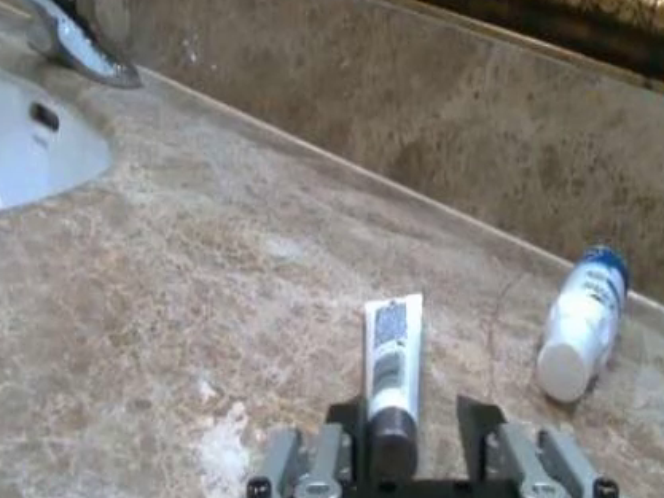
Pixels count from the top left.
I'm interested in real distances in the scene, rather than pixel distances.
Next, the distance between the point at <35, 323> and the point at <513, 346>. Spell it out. twenty-five centimetres
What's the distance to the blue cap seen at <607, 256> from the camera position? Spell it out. thirty-four centimetres
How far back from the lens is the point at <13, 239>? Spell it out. thirty centimetres
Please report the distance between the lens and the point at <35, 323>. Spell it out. twenty-five centimetres
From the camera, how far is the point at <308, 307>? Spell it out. thirty centimetres
